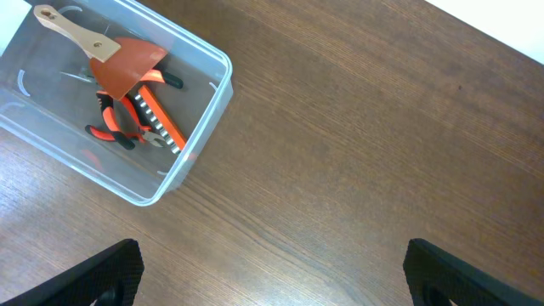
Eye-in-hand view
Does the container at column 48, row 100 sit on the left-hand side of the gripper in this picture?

Yes.

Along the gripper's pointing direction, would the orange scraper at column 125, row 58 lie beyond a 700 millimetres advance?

No.

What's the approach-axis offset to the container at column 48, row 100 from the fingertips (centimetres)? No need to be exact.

31

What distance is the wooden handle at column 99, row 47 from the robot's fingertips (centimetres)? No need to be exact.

40

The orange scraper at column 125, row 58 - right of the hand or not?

No.

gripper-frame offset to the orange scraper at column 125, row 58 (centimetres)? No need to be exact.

20 to the left / 3 up / 32 forward

